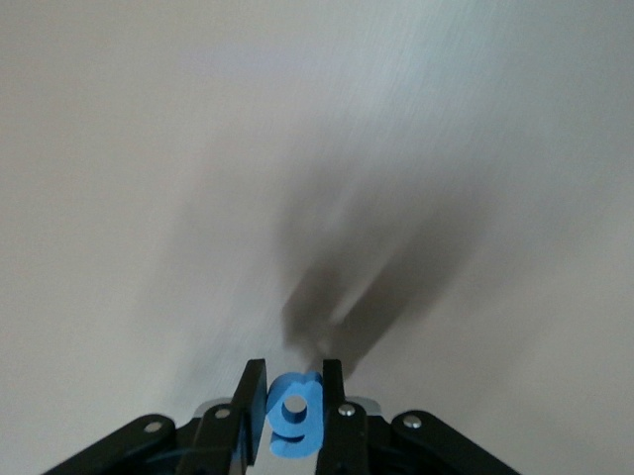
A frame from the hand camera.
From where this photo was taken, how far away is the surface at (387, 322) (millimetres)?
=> 168mm
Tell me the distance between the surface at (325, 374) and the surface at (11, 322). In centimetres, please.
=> 17cm
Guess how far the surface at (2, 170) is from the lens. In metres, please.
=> 0.18m
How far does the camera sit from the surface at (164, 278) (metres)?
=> 0.18m
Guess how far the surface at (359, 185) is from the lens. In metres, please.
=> 0.16m
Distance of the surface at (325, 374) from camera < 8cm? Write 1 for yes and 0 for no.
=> 0
